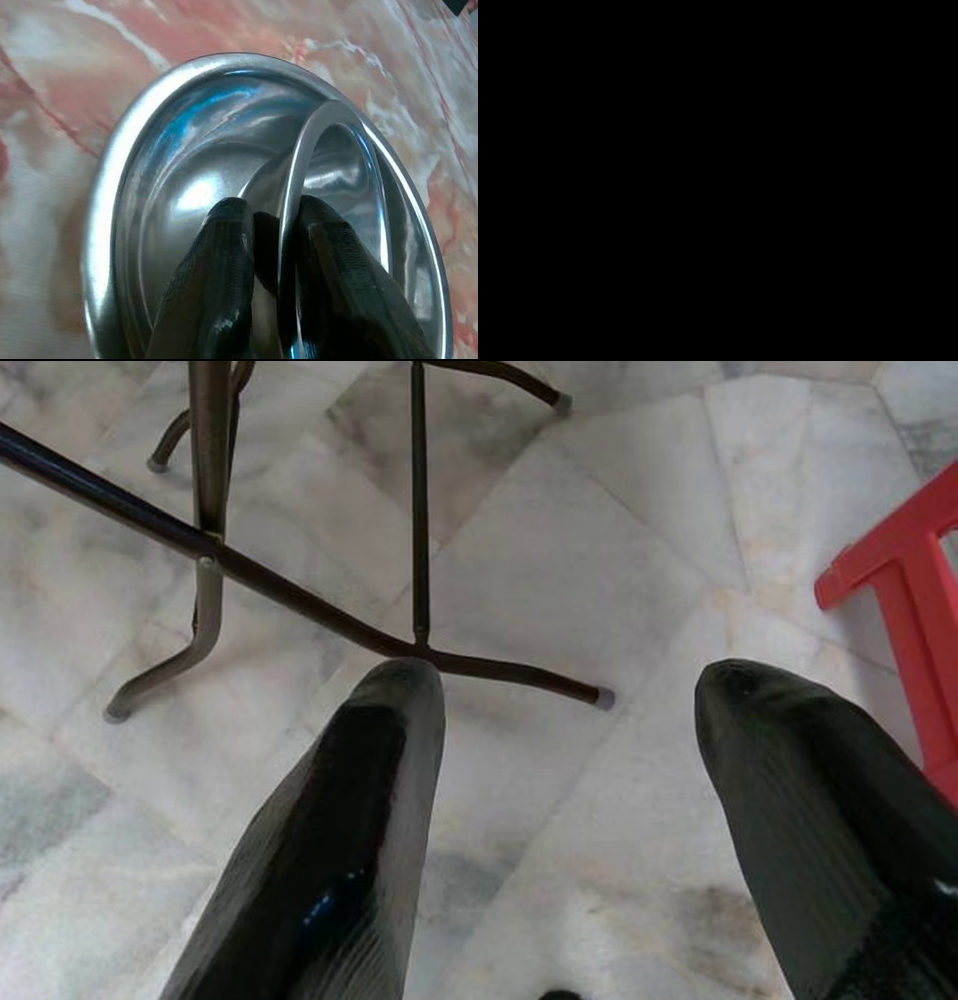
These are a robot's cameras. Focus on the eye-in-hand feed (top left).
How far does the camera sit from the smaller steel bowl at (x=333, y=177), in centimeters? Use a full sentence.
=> The smaller steel bowl at (x=333, y=177) has a depth from the camera of 16.2 cm.
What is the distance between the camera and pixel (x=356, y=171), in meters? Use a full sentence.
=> The camera is separated from pixel (x=356, y=171) by 0.166 m.
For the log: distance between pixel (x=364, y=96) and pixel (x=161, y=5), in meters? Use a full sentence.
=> distance from pixel (x=364, y=96) to pixel (x=161, y=5) is roughly 0.184 m
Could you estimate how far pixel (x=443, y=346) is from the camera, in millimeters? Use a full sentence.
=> Measured from the camera, pixel (x=443, y=346) is 161 mm away.
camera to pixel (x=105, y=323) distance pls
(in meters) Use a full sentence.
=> In camera coordinates, pixel (x=105, y=323) has a depth of 0.100 m.
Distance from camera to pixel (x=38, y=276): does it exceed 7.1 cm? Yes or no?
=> Yes
